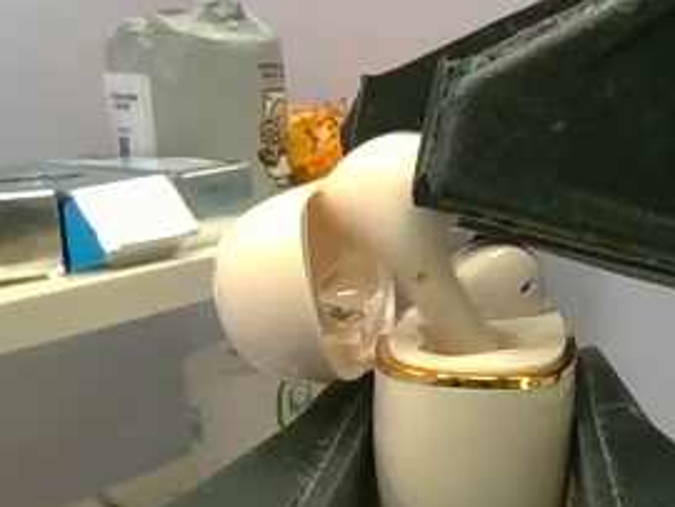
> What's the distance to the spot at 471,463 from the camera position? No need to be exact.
I'd say 4 inches.
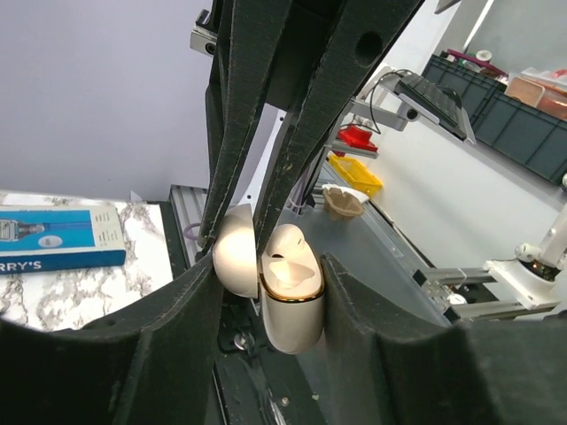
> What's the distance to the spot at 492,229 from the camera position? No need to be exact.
I'd say 84 inches.
